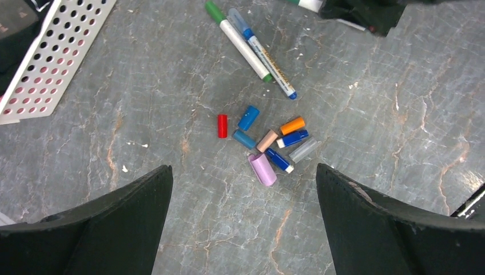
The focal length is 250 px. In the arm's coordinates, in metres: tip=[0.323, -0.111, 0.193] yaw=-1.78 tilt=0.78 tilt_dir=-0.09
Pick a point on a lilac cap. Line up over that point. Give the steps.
Lilac cap: at (258, 160)
Going straight down, the gripper lands at: (260, 137)
Offset right in the picture ≈ -0.001 m
Offset up in the picture ≈ -0.027 m
Picture right, in the arm's axes = (cos(yaw), sin(yaw)) = (cos(-1.78), sin(-1.78)) = (-0.208, -0.978)
Picture up, in the arm's axes = (-sin(yaw), cos(yaw)) = (0.978, -0.208)
Move = offset right * picture right + offset up * picture up = -0.001 * (-0.208, -0.978) + (-0.027) * (0.978, -0.208) = (-0.026, 0.007) m
New position = tip + move = (0.323, -0.111) + (-0.026, 0.007) = (0.297, -0.104) m
Length of the move = sqrt((-0.026)^2 + 0.007^2) = 0.027 m
Lined up already (within 0.02 m)? 0.027 >= 0.02, so no
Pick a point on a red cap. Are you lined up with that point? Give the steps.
Red cap: at (221, 117)
Going straight down, the gripper lands at: (260, 137)
Offset right in the picture ≈ -0.050 m
Offset up in the picture ≈ 0.027 m
Picture right, in the arm's axes = (cos(yaw), sin(yaw)) = (cos(-1.78), sin(-1.78)) = (-0.208, -0.978)
Picture up, in the arm's axes = (-sin(yaw), cos(yaw)) = (0.978, -0.208)
Move = offset right * picture right + offset up * picture up = -0.050 * (-0.208, -0.978) + 0.027 * (0.978, -0.208) = (0.037, 0.043) m
New position = tip + move = (0.323, -0.111) + (0.037, 0.043) = (0.360, -0.068) m
Length of the move = sqrt(0.037^2 + 0.043^2) = 0.057 m
Lined up (within 0.02 m)? 0.057 >= 0.02, so no
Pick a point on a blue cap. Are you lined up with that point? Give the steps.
Blue cap: at (248, 118)
Going straight down, the gripper lands at: (260, 137)
Offset right in the picture ≈ -0.014 m
Offset up in the picture ≈ 0.025 m
Picture right, in the arm's axes = (cos(yaw), sin(yaw)) = (cos(-1.78), sin(-1.78)) = (-0.208, -0.978)
Picture up, in the arm's axes = (-sin(yaw), cos(yaw)) = (0.978, -0.208)
Move = offset right * picture right + offset up * picture up = -0.014 * (-0.208, -0.978) + 0.025 * (0.978, -0.208) = (0.027, 0.008) m
New position = tip + move = (0.323, -0.111) + (0.027, 0.008) = (0.350, -0.103) m
Length of the move = sqrt(0.027^2 + 0.008^2) = 0.028 m
Lined up (within 0.02 m)? 0.028 >= 0.02, so no
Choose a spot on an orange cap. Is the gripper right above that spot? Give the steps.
Orange cap: at (295, 124)
Going straight down, the gripper lands at: (260, 137)
Offset right in the picture ≈ 0.045 m
Offset up in the picture ≈ 0.017 m
Picture right, in the arm's axes = (cos(yaw), sin(yaw)) = (cos(-1.78), sin(-1.78)) = (-0.208, -0.978)
Picture up, in the arm's axes = (-sin(yaw), cos(yaw)) = (0.978, -0.208)
Move = offset right * picture right + offset up * picture up = 0.045 * (-0.208, -0.978) + 0.017 * (0.978, -0.208) = (0.007, -0.048) m
New position = tip + move = (0.323, -0.111) + (0.007, -0.048) = (0.330, -0.159) m
Length of the move = sqrt(0.007^2 + (-0.048)^2) = 0.049 m
Lined up (within 0.02 m)? 0.049 >= 0.02, so no
